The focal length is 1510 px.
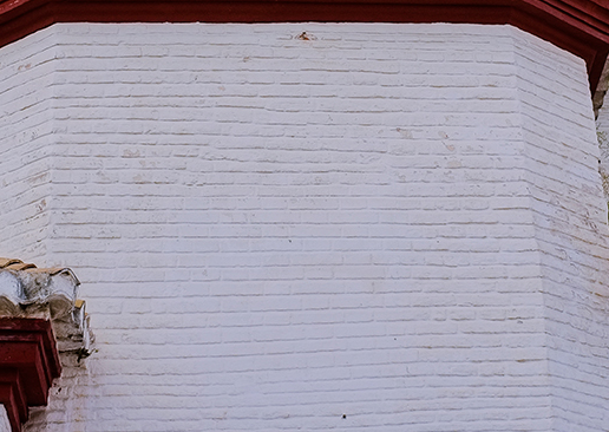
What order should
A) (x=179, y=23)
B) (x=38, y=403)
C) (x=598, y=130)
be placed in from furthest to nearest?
(x=598, y=130)
(x=179, y=23)
(x=38, y=403)

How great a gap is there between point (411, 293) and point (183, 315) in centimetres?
103

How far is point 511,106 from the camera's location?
24.4ft

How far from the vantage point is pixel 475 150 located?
7308mm

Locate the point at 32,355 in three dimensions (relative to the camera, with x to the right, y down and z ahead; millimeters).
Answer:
(-1072, 550, 5987)

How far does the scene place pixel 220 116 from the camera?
23.9 ft

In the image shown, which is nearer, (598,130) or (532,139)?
(532,139)

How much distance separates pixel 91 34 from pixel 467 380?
2.52 meters

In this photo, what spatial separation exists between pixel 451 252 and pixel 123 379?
161cm

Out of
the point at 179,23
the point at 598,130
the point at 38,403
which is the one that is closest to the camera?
the point at 38,403

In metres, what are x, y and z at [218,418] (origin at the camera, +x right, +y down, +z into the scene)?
(-0.37, 0.86, 6.56)

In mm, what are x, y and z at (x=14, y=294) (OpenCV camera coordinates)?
(-1140, 308, 5959)

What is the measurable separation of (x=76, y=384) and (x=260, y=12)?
2.15 m

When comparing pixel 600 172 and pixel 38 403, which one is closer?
pixel 38 403

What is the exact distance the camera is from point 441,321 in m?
6.84

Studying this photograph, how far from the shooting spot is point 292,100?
24.1 ft

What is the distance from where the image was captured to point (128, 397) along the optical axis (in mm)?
6569

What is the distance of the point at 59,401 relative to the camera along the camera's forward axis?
21.3 ft

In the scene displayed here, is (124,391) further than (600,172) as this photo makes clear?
No

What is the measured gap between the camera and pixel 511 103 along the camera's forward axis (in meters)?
7.46

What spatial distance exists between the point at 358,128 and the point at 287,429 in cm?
157

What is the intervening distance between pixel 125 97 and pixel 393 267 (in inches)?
60.9

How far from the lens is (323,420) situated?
656 centimetres
